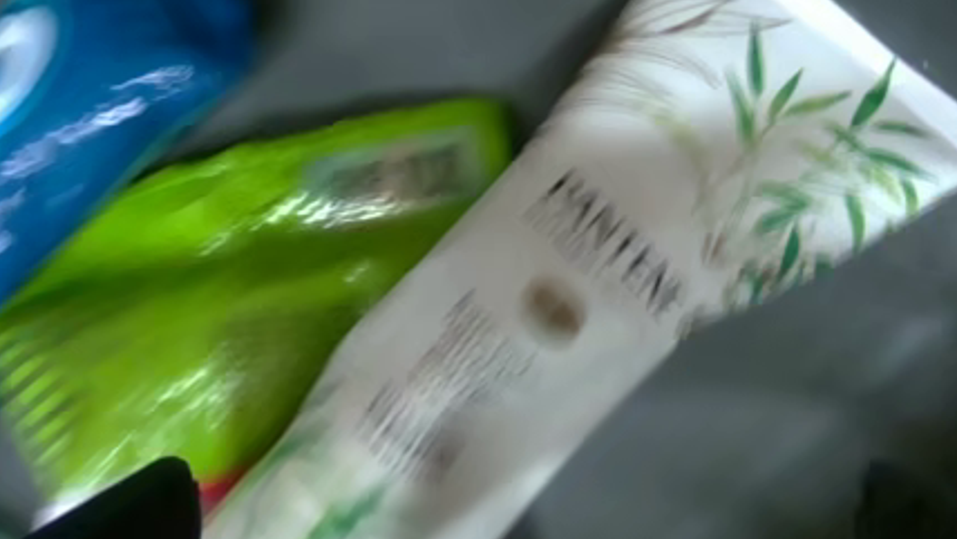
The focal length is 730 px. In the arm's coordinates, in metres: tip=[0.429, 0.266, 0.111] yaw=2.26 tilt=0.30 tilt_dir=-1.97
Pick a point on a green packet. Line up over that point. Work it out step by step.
Green packet: pixel (150, 354)
Where the gripper would land: (560, 315)
Gap right in the picture ≈ -0.090 m
Gap up in the picture ≈ -0.004 m
Picture right, in the arm's axes = (cos(yaw), sin(yaw)) = (cos(2.26), sin(2.26)) = (-0.636, 0.772)
Picture up, in the arm's axes = (-sin(yaw), cos(yaw)) = (-0.772, -0.636)
Move = gap right × picture right + gap up × picture up = -0.090 × (-0.636, 0.772) + (-0.004) × (-0.772, -0.636) = (0.060, -0.067) m
New position = tip + move = (0.429, 0.266) + (0.060, -0.067) = (0.489, 0.199) m
Distance to move = √(0.060² + (-0.067)²) = 0.090 m
Already lined up (within 0.02 m)? 0.090 ≥ 0.02, so no
